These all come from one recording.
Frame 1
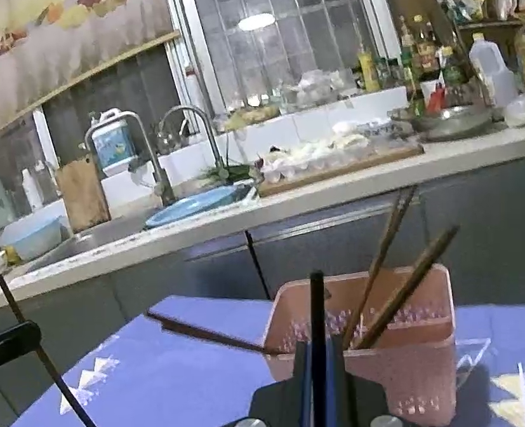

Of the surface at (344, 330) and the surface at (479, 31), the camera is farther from the surface at (479, 31).
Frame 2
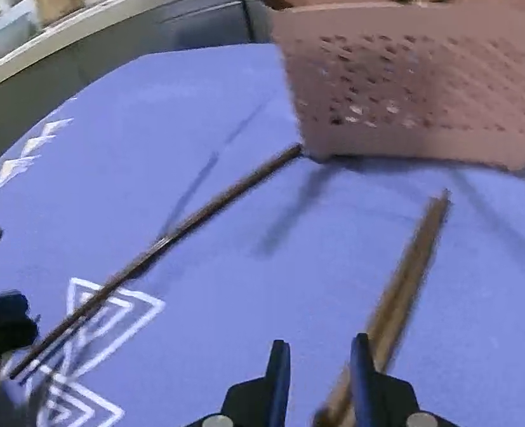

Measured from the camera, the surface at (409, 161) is 23.2 centimeters away.
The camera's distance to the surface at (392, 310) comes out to 16.1 centimeters.
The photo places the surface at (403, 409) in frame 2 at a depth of 7.8 centimeters.
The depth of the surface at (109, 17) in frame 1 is 131.8 centimeters.
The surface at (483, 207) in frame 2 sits 19.1 centimeters from the camera.
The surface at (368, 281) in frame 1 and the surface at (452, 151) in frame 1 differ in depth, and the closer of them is the surface at (368, 281) in frame 1.
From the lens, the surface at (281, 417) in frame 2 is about 8.3 centimeters away.
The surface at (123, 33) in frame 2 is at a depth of 69.9 centimeters.
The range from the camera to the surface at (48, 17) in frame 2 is 110.3 centimeters.
